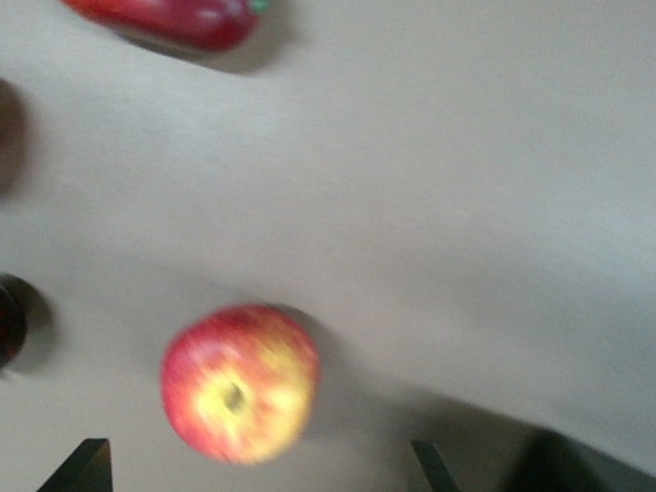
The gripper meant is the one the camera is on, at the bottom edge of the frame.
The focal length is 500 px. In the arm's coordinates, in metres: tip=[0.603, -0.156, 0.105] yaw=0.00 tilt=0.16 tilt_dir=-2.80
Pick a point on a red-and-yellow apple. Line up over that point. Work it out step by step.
Red-and-yellow apple: pixel (240, 383)
Where the gripper would land: (285, 405)
Error right in the image ~ -0.019 m
Error up in the image ~ 0.010 m
Image right, in the arm's axes = (cos(yaw), sin(yaw)) = (cos(0.00), sin(0.00)) = (1.000, 0.000)
Image up, in the arm's axes = (-sin(yaw), cos(yaw)) = (0.000, 1.000)
Move = error right * image right + error up * image up = -0.019 * (1.000, 0.000) + 0.010 * (0.000, 1.000) = (-0.019, 0.010) m
New position = tip + move = (0.603, -0.156) + (-0.019, 0.010) = (0.584, -0.146) m
Distance to move = sqrt((-0.019)**2 + 0.010**2) = 0.021 m
Lined up before moving (within 0.02 m)? 0.021 >= 0.02, so no
